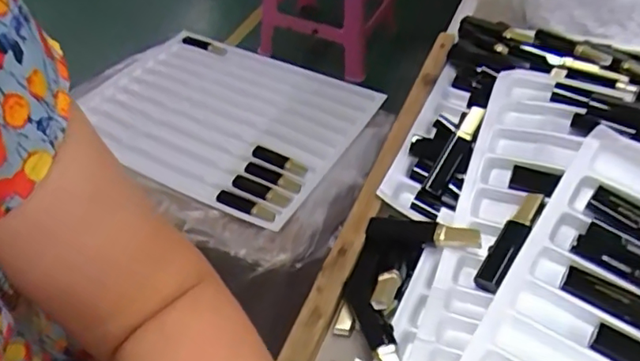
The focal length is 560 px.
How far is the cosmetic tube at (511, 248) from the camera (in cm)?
39.2
